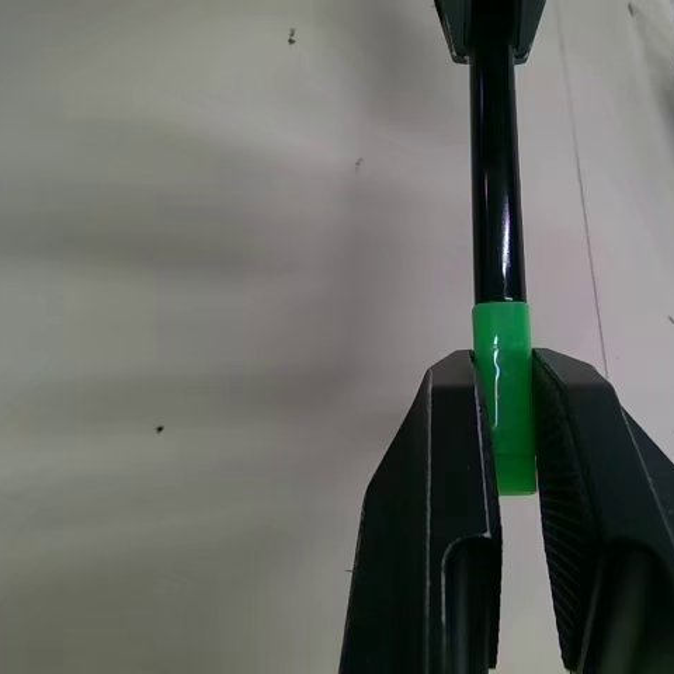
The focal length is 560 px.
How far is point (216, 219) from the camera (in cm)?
17.6
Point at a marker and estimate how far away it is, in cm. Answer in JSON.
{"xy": [496, 183], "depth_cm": 11.1}
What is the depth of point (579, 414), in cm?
7.2
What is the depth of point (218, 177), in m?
0.179
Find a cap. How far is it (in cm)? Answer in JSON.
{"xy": [504, 409], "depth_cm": 9.3}
